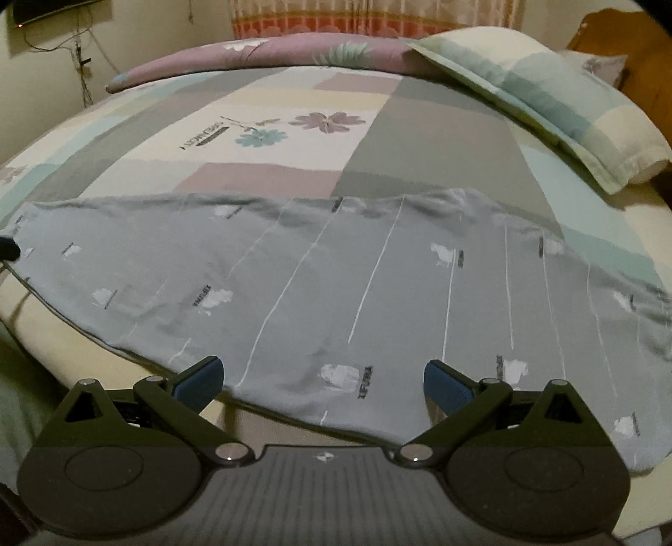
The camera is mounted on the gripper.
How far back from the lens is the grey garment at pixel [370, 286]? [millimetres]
Around 204 mm

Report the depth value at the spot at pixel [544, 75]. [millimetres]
Around 394 mm

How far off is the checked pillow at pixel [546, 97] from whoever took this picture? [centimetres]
Around 39.6 cm

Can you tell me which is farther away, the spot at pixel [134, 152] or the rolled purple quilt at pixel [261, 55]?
The rolled purple quilt at pixel [261, 55]

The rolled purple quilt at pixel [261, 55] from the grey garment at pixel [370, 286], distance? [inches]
Around 38.9 in

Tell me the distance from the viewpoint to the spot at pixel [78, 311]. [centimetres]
Around 18.9 cm

